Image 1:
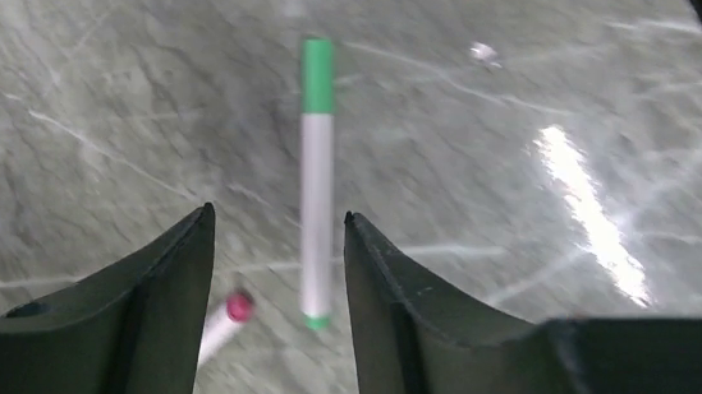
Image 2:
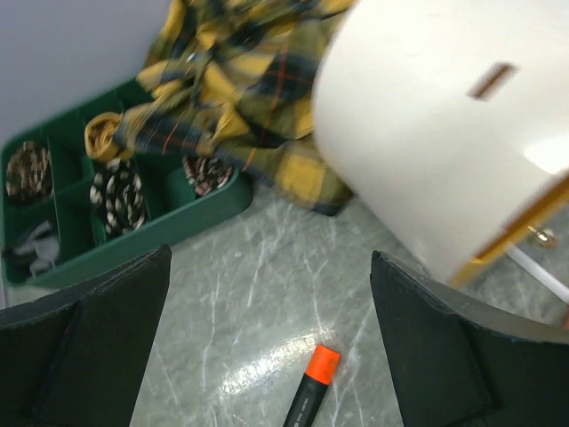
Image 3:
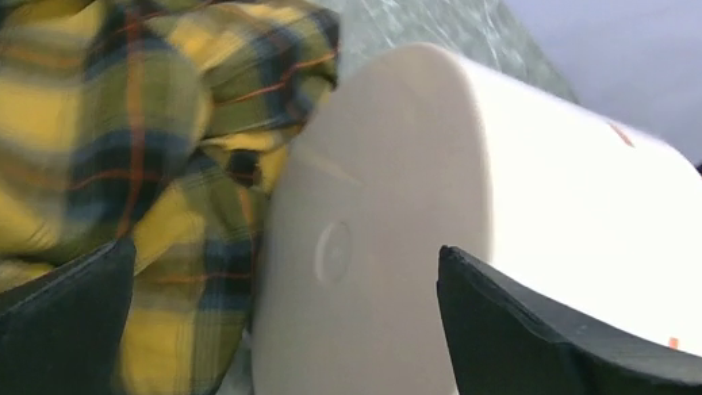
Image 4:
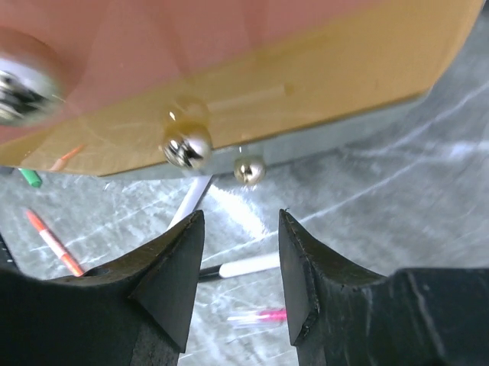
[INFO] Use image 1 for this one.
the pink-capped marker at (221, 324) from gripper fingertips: 9.7cm
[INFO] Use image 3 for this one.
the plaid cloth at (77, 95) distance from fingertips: 21.1cm
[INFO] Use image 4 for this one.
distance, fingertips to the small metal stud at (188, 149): 4.3cm
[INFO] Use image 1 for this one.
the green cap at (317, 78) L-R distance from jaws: Right by 1.3cm
